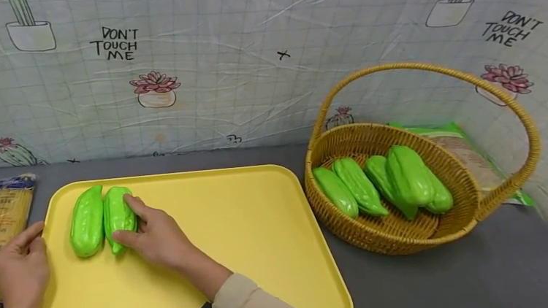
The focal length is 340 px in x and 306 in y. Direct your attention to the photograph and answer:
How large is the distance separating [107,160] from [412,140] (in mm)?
572

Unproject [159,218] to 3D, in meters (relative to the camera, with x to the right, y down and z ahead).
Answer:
(-0.156, 0.099, 0.458)

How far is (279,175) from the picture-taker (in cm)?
61.9

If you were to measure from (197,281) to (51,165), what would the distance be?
40.6cm

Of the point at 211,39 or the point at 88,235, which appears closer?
the point at 88,235

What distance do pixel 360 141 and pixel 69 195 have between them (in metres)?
0.55

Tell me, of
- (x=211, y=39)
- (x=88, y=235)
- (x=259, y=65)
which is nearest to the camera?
(x=88, y=235)

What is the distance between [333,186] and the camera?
593 mm

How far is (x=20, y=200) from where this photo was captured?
0.50 metres

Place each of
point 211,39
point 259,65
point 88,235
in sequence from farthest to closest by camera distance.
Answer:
point 259,65
point 211,39
point 88,235

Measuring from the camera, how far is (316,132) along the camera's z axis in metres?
0.58

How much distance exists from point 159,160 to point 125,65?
0.24m

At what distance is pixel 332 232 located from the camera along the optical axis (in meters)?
0.57

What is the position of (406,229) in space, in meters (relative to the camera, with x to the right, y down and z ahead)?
(0.202, 0.129, 0.606)

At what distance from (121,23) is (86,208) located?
1.026 feet

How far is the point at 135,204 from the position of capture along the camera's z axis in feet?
1.60

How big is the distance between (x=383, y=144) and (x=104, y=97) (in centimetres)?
52.1

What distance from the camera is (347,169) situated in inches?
24.75

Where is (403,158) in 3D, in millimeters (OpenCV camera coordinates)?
(198, 6, 597)

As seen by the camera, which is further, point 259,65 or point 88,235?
point 259,65

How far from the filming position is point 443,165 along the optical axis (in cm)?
65.1

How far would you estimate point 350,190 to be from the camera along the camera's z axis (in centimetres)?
59.5
